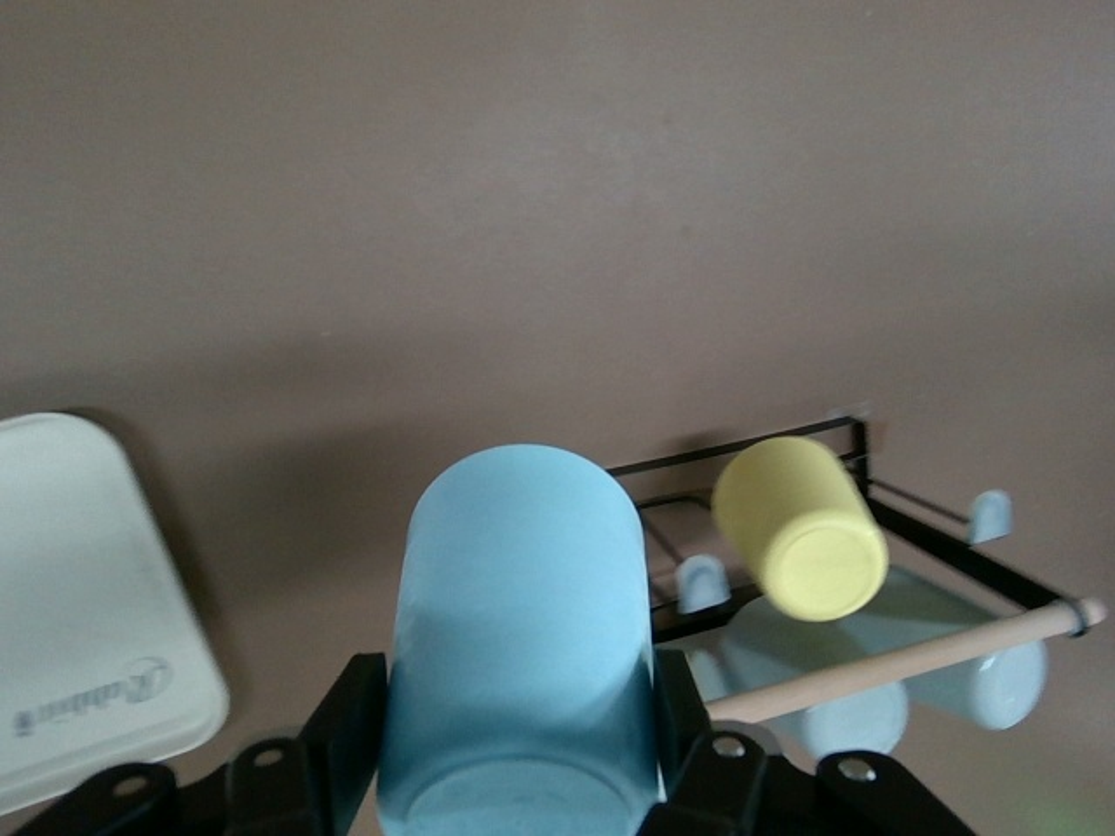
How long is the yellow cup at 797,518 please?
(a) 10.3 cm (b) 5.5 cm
(a) 10.3 cm

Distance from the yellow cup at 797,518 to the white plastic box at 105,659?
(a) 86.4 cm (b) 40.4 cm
(b) 40.4 cm

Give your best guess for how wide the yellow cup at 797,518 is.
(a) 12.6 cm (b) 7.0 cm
(b) 7.0 cm

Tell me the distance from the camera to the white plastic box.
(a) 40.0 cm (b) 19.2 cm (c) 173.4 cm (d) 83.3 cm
(a) 40.0 cm

